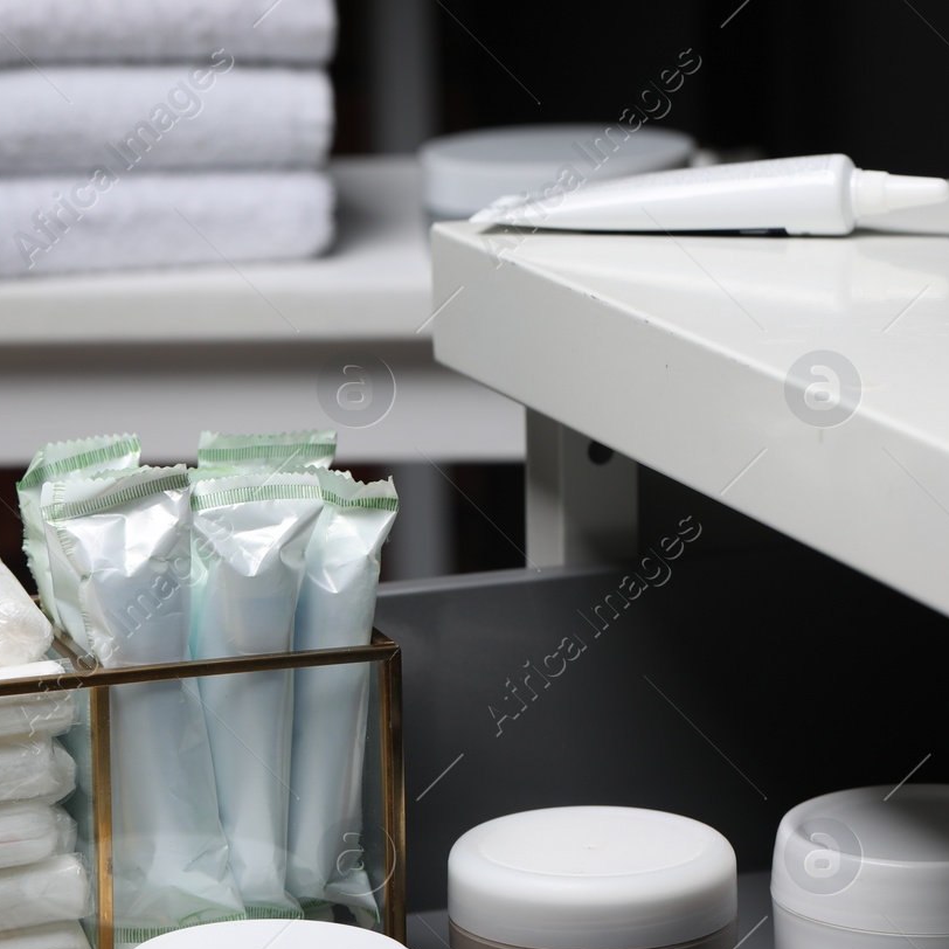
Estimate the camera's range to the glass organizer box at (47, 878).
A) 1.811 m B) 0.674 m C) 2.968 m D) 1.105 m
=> B
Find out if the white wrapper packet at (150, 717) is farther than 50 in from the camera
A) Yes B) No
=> B
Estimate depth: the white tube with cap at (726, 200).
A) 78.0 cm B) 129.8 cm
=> A
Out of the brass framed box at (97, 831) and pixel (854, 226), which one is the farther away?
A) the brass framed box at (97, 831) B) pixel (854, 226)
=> B
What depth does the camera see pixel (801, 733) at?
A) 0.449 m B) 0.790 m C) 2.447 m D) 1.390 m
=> B
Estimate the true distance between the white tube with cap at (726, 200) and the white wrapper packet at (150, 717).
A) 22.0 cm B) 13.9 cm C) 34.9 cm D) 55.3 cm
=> A
